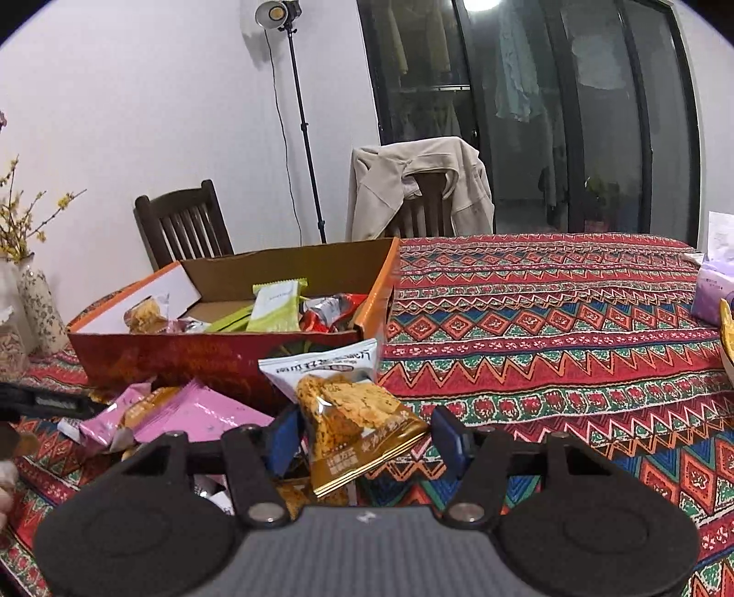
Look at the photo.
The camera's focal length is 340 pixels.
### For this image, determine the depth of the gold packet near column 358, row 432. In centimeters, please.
12.1 centimeters

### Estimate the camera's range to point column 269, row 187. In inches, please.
61.3 inches

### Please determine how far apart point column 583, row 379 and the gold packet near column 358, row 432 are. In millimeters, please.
195 millimeters

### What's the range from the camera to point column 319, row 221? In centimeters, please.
179.8 centimeters

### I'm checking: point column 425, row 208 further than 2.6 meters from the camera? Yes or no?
No

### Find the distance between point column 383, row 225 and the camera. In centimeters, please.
122.5 centimeters

